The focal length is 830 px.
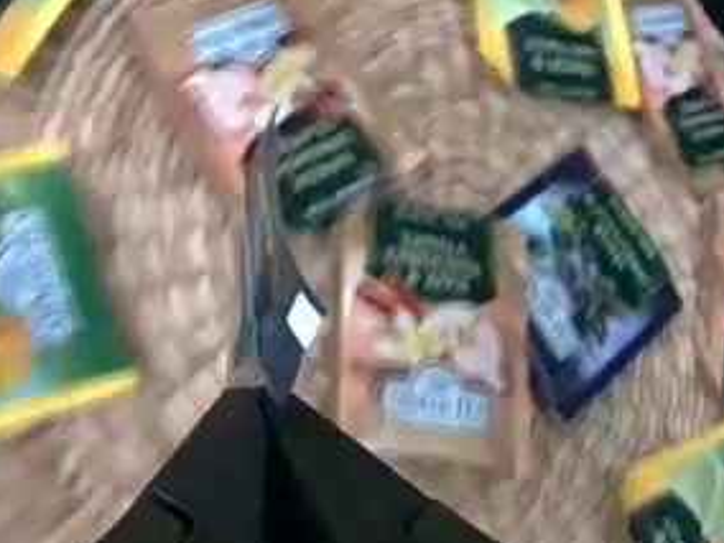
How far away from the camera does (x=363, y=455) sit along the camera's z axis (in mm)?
85

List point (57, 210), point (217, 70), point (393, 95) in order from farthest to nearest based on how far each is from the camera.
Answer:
point (393, 95) > point (217, 70) > point (57, 210)

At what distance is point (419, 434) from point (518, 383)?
3.8cm

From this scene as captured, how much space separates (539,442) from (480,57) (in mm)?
127

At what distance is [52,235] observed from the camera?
0.187 m

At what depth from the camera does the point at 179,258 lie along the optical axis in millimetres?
210

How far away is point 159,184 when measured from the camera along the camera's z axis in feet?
0.698

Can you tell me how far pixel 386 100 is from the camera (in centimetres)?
26.0

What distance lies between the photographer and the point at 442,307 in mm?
240

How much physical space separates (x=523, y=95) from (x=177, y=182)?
0.135 m

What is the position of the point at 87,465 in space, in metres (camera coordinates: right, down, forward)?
(-0.063, 0.045, 0.182)

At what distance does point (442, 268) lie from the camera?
0.802ft

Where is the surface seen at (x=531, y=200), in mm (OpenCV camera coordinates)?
(52, -22, 277)

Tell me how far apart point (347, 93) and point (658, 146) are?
0.134 m

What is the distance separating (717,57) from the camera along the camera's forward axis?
363 mm

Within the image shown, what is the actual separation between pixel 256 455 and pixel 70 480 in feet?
0.377

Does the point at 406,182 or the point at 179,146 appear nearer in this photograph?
the point at 179,146

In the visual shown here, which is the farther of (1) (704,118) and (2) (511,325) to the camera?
(1) (704,118)

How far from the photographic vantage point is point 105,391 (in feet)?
0.608

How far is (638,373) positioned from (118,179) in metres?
0.177

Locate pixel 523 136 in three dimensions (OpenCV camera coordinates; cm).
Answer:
(5.2, -4.5, 29.1)

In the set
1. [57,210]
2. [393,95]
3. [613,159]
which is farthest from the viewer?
[613,159]
